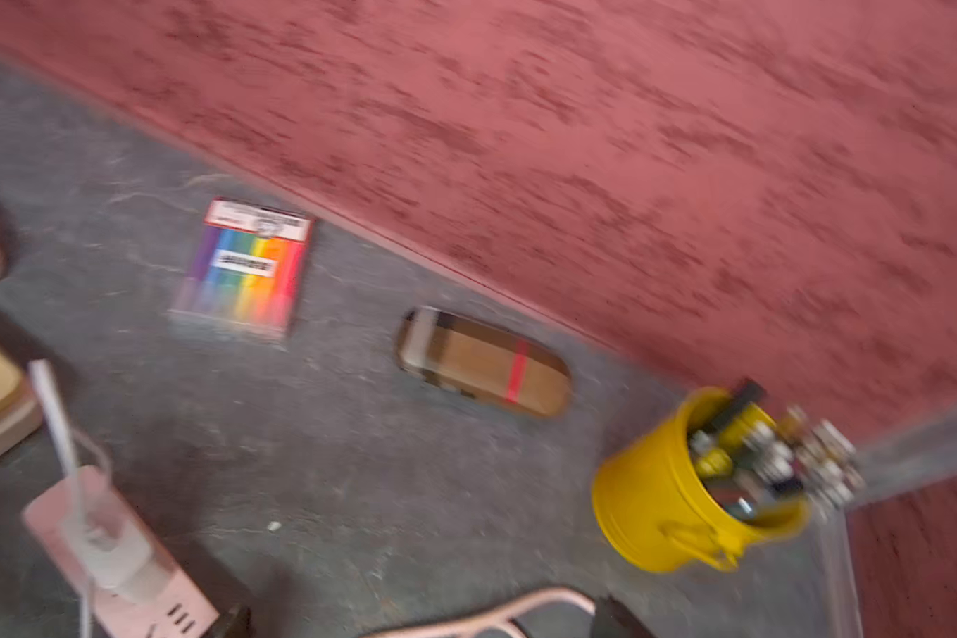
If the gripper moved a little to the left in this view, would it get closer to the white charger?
yes
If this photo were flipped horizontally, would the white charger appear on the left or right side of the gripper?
right
